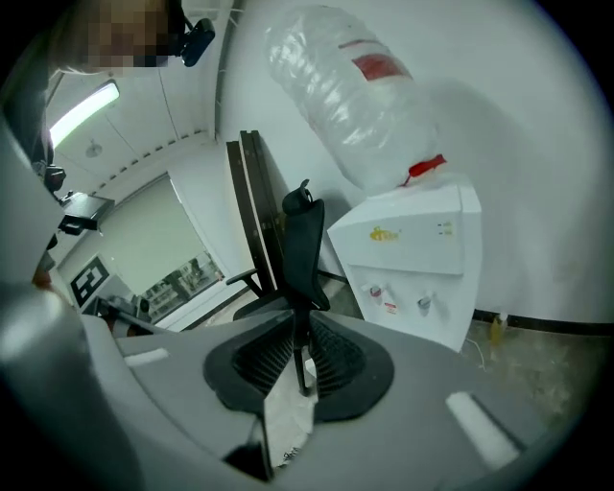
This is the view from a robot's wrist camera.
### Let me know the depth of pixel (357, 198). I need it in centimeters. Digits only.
75.5

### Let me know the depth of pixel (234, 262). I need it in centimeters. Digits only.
226.2

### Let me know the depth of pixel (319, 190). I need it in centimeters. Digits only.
95.2

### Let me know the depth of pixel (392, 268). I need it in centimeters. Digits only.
23.4

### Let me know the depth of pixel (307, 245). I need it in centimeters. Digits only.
75.8

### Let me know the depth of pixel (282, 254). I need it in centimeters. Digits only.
125.6

